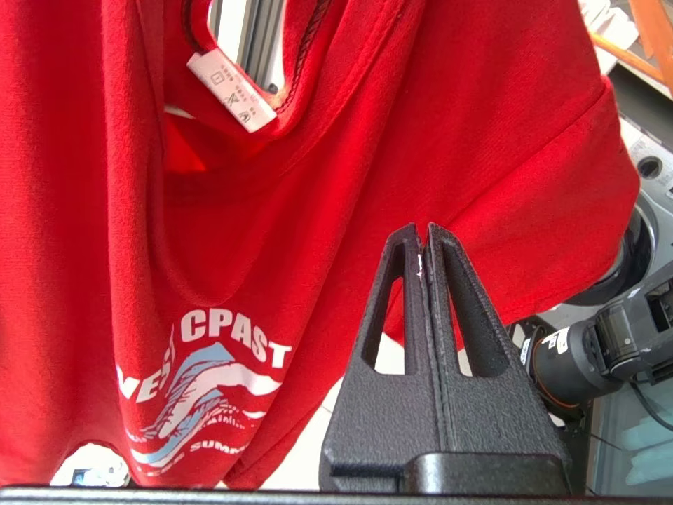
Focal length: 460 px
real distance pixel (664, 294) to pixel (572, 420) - 8.4 in
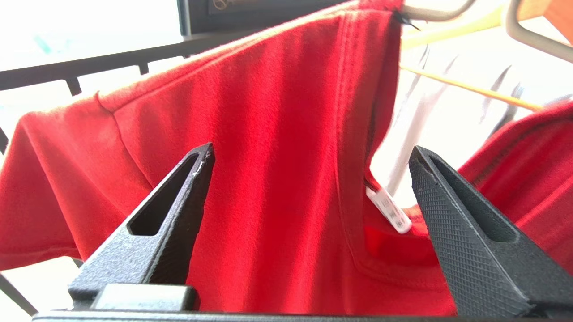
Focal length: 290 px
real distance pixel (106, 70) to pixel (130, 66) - 1.8 in
